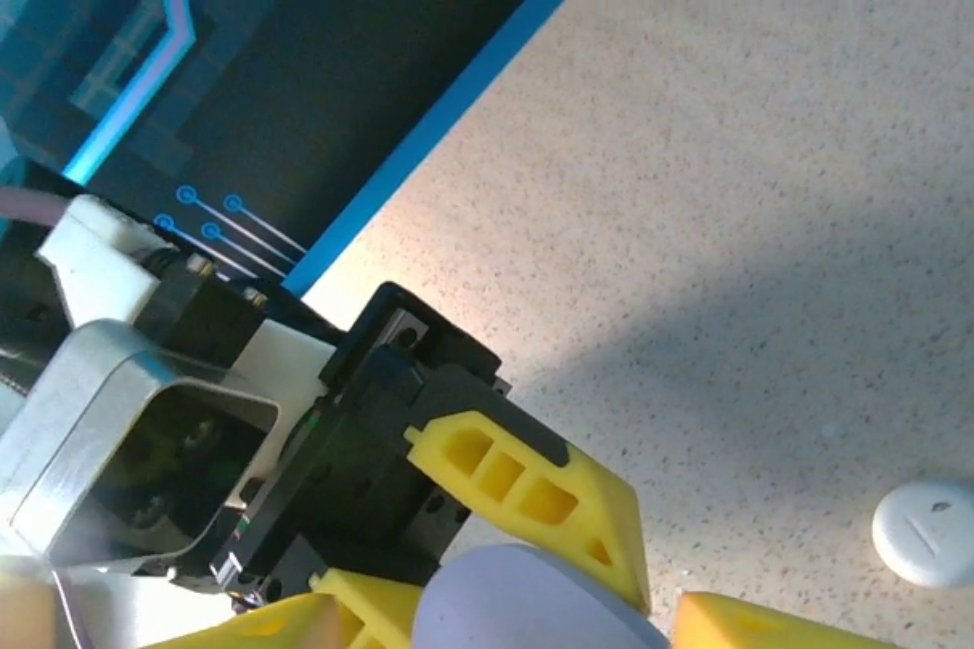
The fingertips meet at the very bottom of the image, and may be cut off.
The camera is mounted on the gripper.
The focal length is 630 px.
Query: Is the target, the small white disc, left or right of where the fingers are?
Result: right
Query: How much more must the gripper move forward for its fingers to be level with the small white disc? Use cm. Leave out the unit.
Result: 15.6
